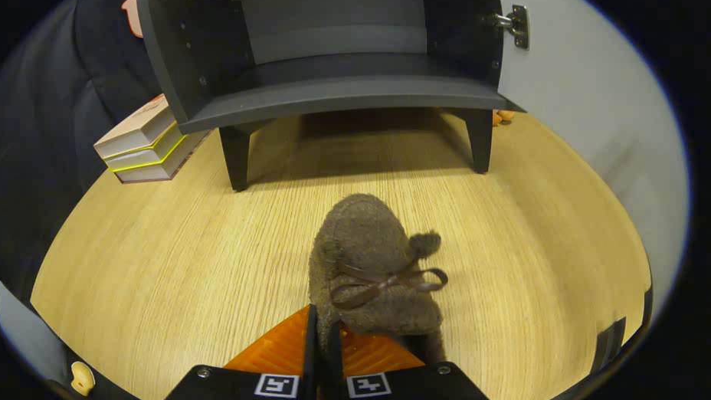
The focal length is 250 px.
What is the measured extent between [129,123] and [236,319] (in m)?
0.38

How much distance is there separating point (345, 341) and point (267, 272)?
0.392 ft

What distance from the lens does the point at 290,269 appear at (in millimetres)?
196

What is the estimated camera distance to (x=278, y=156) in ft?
1.07

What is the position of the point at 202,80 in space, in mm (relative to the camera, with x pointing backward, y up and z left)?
(-199, 148, 154)

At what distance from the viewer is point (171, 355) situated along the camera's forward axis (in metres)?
0.12

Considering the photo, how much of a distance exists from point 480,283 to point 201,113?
0.30 metres

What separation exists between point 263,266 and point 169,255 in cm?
11.6

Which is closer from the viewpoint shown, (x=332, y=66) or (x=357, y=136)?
(x=332, y=66)

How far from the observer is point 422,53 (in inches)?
15.21

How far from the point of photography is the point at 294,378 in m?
0.06

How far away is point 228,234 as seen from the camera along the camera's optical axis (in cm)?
22.9

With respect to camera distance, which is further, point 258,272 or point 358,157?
point 358,157

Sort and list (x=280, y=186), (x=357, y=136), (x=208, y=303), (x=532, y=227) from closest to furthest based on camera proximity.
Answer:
(x=208, y=303) → (x=532, y=227) → (x=280, y=186) → (x=357, y=136)

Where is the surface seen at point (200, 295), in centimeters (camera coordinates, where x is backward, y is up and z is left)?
(-17.4, -9.7, 13.3)

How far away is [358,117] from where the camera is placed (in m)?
0.40

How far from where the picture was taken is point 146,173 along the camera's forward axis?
297 mm
